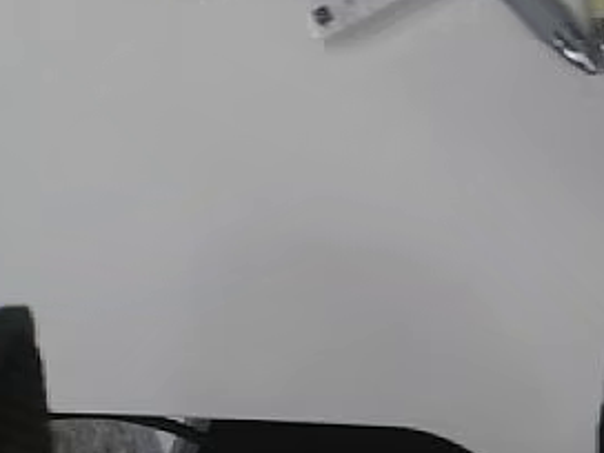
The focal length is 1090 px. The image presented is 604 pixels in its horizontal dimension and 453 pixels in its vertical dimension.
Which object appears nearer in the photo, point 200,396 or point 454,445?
point 454,445

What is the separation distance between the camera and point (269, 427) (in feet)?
1.30

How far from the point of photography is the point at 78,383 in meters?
0.41

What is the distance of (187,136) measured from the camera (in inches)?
14.55

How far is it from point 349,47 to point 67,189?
121mm

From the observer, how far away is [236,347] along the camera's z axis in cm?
38.2

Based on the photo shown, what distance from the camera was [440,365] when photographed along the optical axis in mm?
355

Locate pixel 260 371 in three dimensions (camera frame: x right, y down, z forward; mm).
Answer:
(-14, 49, 381)

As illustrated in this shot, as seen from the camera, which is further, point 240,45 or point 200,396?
point 200,396

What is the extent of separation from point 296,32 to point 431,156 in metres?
0.06

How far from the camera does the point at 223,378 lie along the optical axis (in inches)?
15.25

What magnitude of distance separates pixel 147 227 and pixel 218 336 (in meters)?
0.04

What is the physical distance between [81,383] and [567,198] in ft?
0.63

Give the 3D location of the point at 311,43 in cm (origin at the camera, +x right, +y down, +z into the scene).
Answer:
(0.3, -5.9, 34.4)

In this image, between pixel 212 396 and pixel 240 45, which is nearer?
pixel 240 45

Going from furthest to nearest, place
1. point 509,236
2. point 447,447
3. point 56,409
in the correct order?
1. point 56,409
2. point 447,447
3. point 509,236

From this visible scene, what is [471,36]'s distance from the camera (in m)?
0.32

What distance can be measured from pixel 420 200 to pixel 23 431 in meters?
0.24

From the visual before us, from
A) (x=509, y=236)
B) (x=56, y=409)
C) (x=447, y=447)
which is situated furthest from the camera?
(x=56, y=409)

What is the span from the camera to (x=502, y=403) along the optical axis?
350 mm

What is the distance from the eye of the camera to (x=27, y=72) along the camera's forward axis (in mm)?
388

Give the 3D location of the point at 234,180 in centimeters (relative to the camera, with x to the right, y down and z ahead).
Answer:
(-2.3, -1.5, 36.7)

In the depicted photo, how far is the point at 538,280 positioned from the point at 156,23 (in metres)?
0.15
